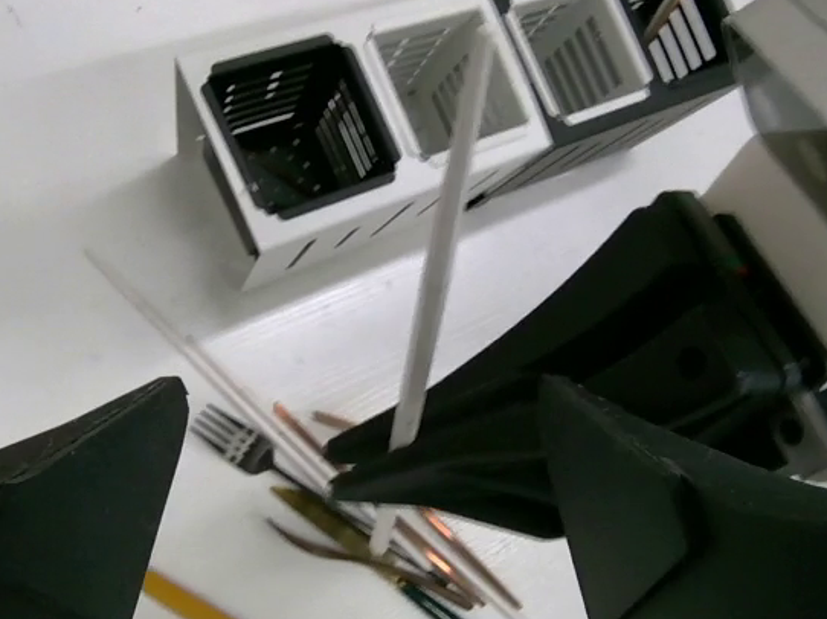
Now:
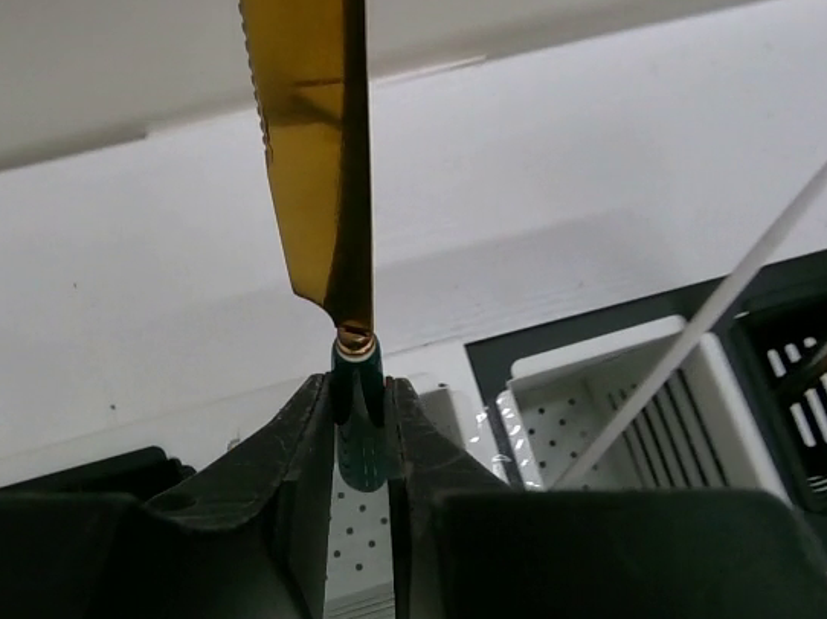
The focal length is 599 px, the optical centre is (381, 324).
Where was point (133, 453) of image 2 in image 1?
[314, 38]
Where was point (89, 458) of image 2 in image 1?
[288, 41]
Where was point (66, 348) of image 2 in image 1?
[144, 58]
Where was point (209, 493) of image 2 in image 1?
on the gripper
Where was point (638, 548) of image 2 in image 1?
on the gripper
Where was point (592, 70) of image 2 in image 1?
out of view
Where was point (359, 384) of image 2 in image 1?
moved
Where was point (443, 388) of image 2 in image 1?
[477, 8]
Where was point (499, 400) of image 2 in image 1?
[507, 16]
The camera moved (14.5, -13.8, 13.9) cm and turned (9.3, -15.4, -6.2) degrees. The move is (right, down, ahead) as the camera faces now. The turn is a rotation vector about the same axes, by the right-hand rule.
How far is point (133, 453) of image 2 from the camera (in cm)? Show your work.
Same point in image 1: (314, 38)
Lens distortion: small
Corrected for the turn = (314, 38) rotated by (-9.3, 15.4, 6.2) degrees = (500, 151)
Shift in x = 500 - 133 = 367 px
Pixels from centre = 500 - 381 = 119 px
Depth = (focal length × move right - pixels from centre × move ahead) / shift = (599 × 14.5 - 119 × 13.9) / 367 = (8685.5 - 1654.1) / 367 = 7031.4 / 367 = 19.2 cm
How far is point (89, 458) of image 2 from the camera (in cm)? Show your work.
Same point in image 1: (288, 41)
Lens distortion: small
Corrected for the turn = (288, 41) rotated by (-9.3, 15.4, 6.2) degrees = (475, 153)
Shift in x = 475 - 89 = 386 px
Pixels from centre = 475 - 381 = 94 px
Depth = (focal length × move right - pixels from centre × move ahead) / shift = (599 × 14.5 - 94 × 13.9) / 386 = (8685.5 - 1306.6) / 386 = 7378.9 / 386 = 19.1 cm
